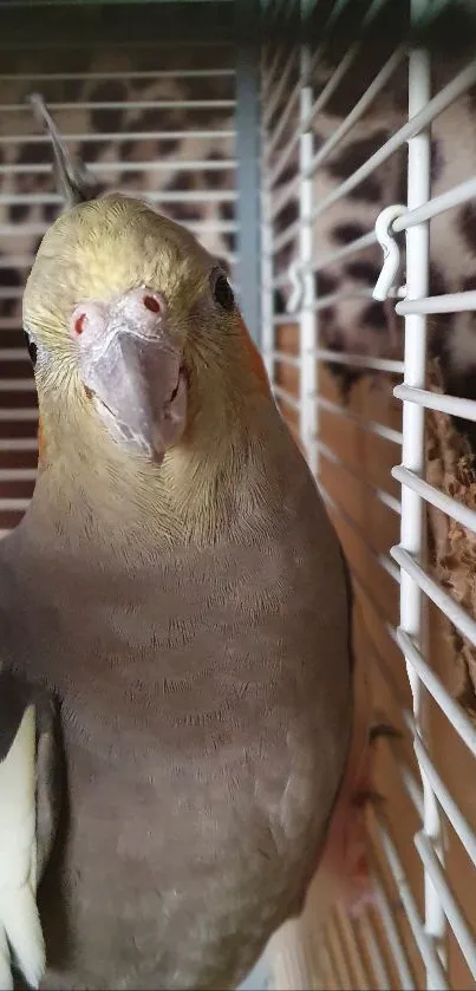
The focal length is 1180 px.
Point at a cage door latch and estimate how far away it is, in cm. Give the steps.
Pixel: (389, 253)
Opposite edges: (385, 299), (393, 203)
Apparent span = sqrt((393 - 385)^2 + (299 - 203)^2) = 96 px
True span: about 2.2 cm
Depth = focal length * true span / apparent span = 1180 * 2.2 / 96 = 27.0 cm
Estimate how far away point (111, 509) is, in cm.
29.9
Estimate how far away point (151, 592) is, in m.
0.300
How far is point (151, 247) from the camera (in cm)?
27.2
